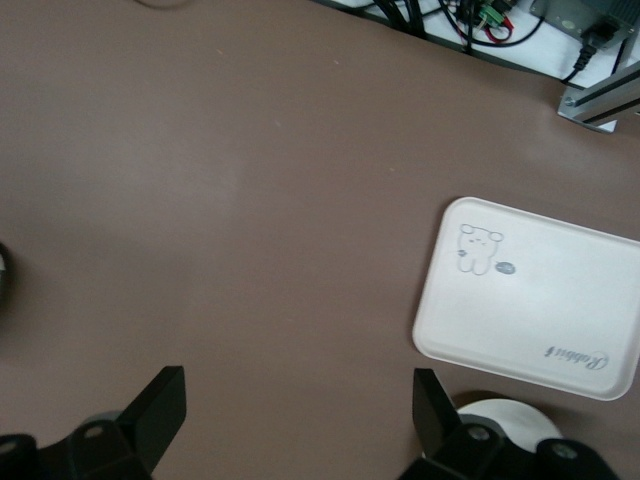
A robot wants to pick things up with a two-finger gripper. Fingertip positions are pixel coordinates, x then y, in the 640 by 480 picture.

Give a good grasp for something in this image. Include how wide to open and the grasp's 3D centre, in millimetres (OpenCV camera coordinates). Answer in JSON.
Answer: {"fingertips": [[499, 431], [519, 391]], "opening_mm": 61, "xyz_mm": [254, 228, 523]}

